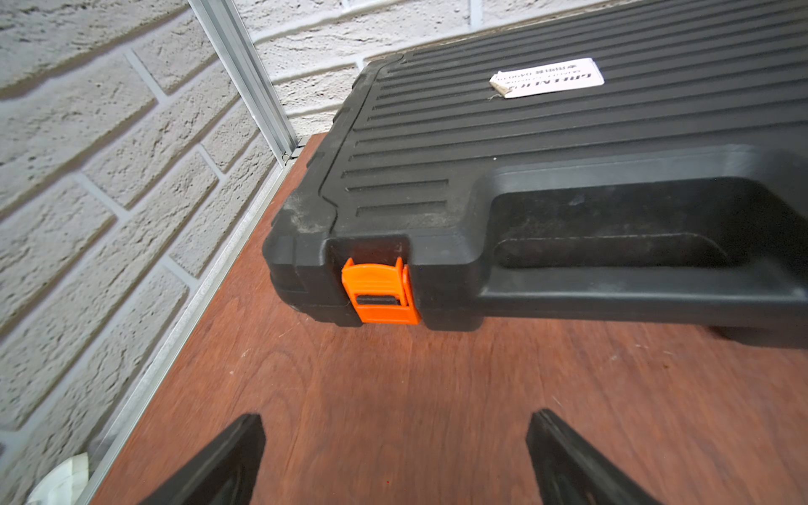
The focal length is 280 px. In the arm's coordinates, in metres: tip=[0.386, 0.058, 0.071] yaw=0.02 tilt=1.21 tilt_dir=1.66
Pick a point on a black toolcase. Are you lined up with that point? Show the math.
Black toolcase: at (524, 175)
Spot straight below the gripper: (425, 455)
Gap right in the picture ≈ 0.067 m
Gap up in the picture ≈ 0.097 m
Picture right, in the arm's axes = (cos(yaw), sin(yaw)) = (cos(0.02), sin(0.02)) = (1.000, 0.020)
Picture up, in the arm's axes = (-sin(yaw), cos(yaw)) = (-0.020, 1.000)
Move = gap right × picture right + gap up × picture up = 0.067 × (1.000, 0.020) + 0.097 × (-0.020, 1.000) = (0.065, 0.098) m
New position = tip + move = (0.386, 0.058) + (0.065, 0.098) = (0.451, 0.156) m
Length of the move = √(0.065² + 0.098²) = 0.118 m
Lined up (within 0.02 m)? 0.118 ≥ 0.02, so no
